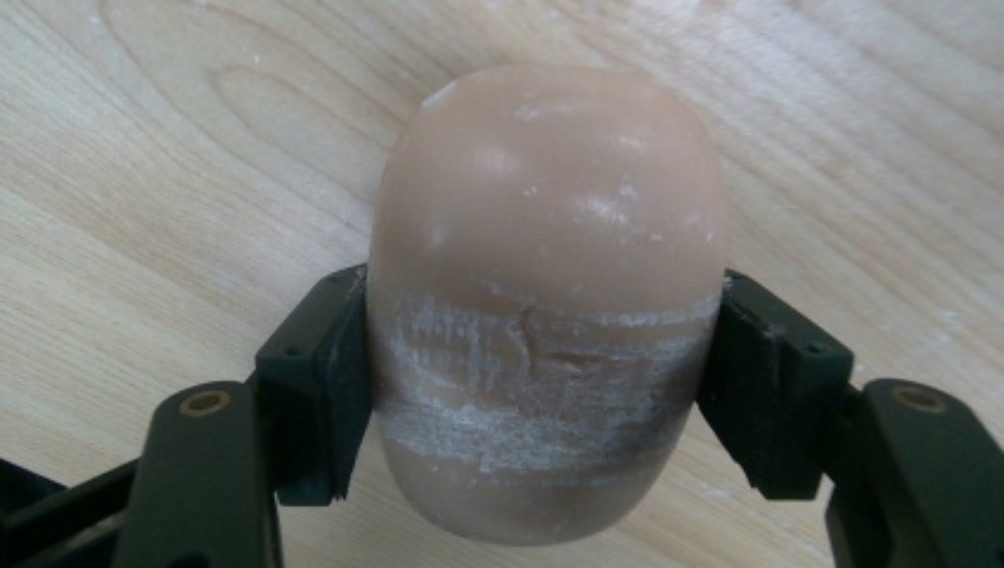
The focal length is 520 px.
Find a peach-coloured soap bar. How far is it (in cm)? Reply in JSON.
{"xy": [548, 263], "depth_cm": 6.7}
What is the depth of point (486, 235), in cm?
6.6
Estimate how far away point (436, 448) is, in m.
0.08
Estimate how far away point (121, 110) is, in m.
0.10
